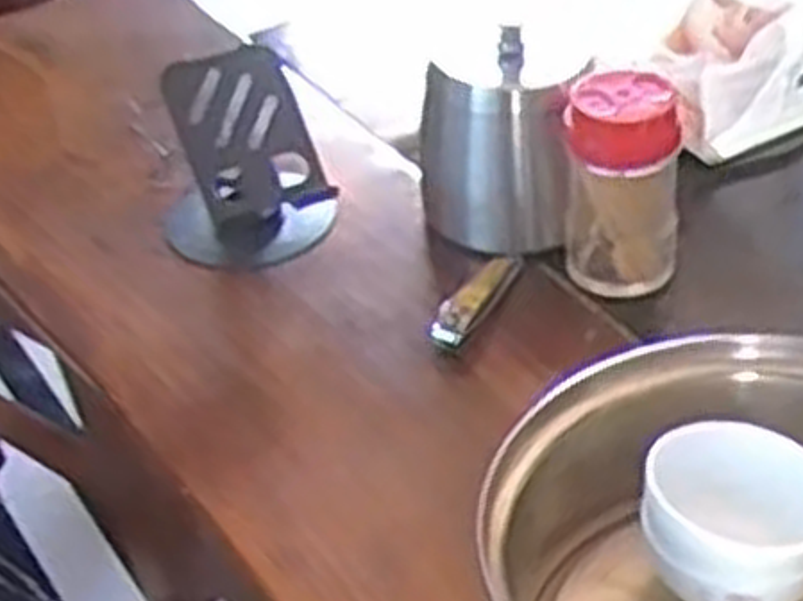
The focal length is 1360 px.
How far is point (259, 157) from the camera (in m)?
0.617
